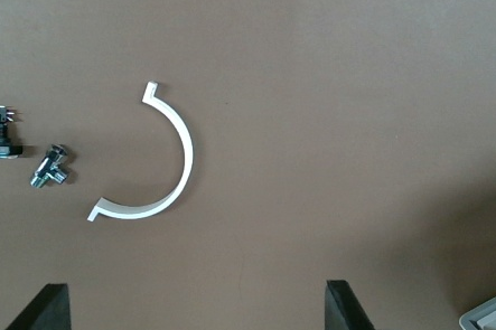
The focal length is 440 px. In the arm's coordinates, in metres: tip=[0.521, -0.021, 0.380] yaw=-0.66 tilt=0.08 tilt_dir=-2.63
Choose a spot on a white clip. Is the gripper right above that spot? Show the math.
White clip: at (105, 207)
Where the gripper would land: (229, 126)
Offset right in the picture ≈ -0.159 m
Offset up in the picture ≈ -0.100 m
Picture right, in the arm's axes = (cos(yaw), sin(yaw)) = (cos(-0.66), sin(-0.66)) = (0.790, -0.613)
Picture up, in the arm's axes = (-sin(yaw), cos(yaw)) = (0.613, 0.790)
Move = offset right × picture right + offset up × picture up = -0.159 × (0.790, -0.613) + (-0.100) × (0.613, 0.790) = (-0.187, 0.018) m
New position = tip + move = (0.521, -0.021) + (-0.187, 0.018) = (0.334, -0.003) m
Length of the move = √((-0.187)² + 0.018²) = 0.188 m
Lined up (within 0.02 m)? 0.188 ≥ 0.02, so no
